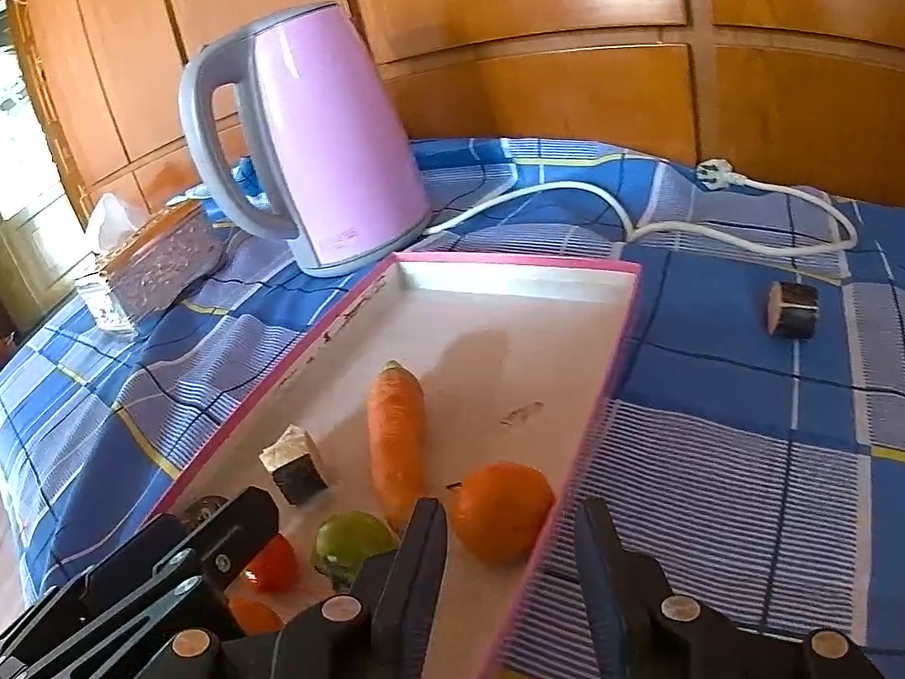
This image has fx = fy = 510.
To bring the camera into contact with one of the pink kettle or the carrot, which needs more travel?
the pink kettle

Which direction would be a mistaken instruction for sliding from the small orange fruit at (504, 501) over to the pink kettle in this image, left or right?
right

If the small orange fruit at (504, 501) and the pink kettle were accidentally swapped, on which side of the small orange fruit at (504, 501) would the pink kettle then be, right or left?
right

If the gripper ignored the item closer to the image's bottom edge, which of the pink kettle or the carrot would it pick?
the pink kettle

